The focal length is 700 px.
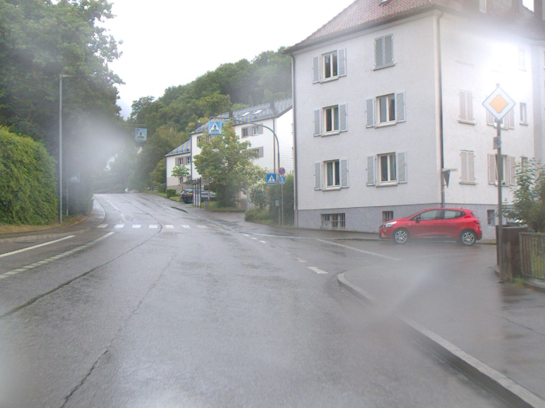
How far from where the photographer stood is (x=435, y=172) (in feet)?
104

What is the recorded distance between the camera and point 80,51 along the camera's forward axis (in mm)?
38994

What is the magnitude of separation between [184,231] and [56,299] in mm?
24123

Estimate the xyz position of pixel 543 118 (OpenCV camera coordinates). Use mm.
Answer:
(14442, -4382, 37318)

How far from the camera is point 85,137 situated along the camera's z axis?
137 ft

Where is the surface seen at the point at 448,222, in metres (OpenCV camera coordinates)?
(6.92, 0.67, 27.50)

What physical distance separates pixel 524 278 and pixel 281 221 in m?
29.2

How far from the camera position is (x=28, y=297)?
1068cm

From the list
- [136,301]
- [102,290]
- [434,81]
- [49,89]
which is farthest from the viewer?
[49,89]

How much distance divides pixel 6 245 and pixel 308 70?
2001 centimetres

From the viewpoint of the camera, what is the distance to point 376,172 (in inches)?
1348

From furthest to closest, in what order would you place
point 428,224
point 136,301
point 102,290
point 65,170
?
1. point 65,170
2. point 428,224
3. point 102,290
4. point 136,301

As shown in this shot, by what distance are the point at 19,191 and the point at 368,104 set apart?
55.7 feet

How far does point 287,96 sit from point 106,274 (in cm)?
2557

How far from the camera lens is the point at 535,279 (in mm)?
10873

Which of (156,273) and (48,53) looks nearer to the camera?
(156,273)

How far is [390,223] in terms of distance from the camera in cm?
2777

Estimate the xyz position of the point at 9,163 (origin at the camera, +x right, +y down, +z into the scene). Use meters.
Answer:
(-11.19, -1.62, 29.54)

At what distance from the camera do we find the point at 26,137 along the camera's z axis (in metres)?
37.7

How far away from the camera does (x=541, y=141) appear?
1435 inches

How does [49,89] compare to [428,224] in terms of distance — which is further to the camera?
[49,89]

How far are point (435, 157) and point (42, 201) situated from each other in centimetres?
1855
